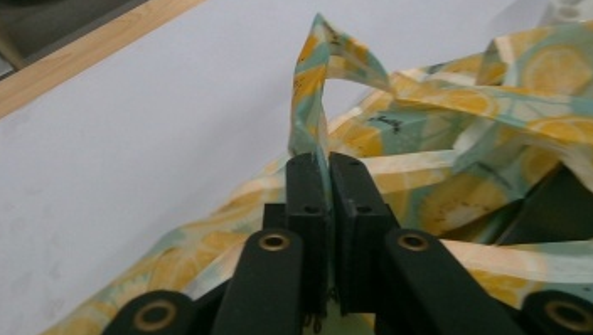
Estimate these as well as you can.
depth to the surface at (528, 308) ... 5.8 cm
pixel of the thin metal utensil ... not visible
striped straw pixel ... not in frame
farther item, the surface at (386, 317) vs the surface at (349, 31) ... the surface at (349, 31)
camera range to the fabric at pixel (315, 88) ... 11.5 cm
